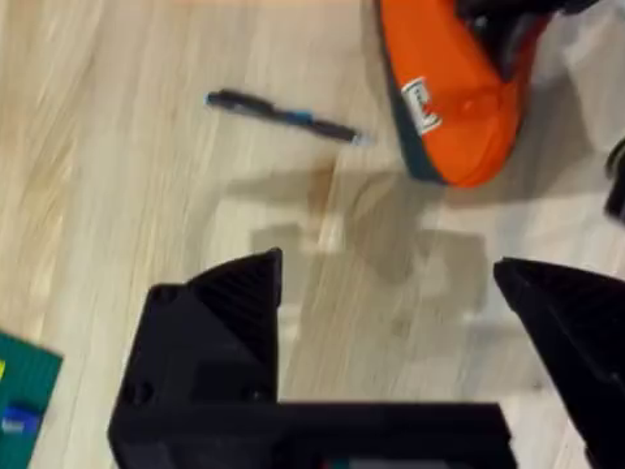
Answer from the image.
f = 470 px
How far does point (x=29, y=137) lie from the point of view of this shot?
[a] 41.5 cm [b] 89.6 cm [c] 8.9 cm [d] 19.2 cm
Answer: a
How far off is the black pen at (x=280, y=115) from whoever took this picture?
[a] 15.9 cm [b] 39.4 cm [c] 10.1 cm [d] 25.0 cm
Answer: b
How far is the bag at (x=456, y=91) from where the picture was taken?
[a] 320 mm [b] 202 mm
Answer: a
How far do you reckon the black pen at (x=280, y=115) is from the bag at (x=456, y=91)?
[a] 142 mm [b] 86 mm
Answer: a
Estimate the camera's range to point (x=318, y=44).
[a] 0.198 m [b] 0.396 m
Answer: b
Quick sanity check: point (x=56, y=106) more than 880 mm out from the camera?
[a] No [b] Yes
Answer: a
